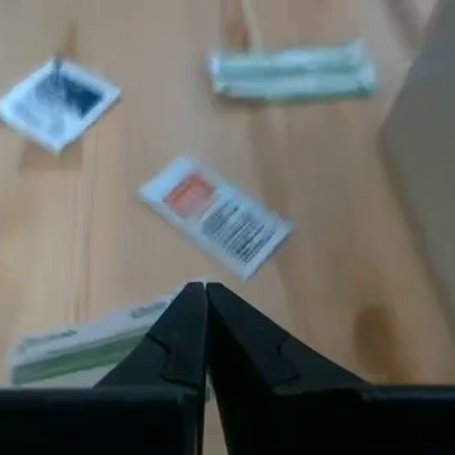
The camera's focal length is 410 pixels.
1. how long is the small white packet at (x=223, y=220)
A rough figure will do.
It's about 6 cm long.
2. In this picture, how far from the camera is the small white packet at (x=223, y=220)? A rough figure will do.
About 18 cm from the camera.
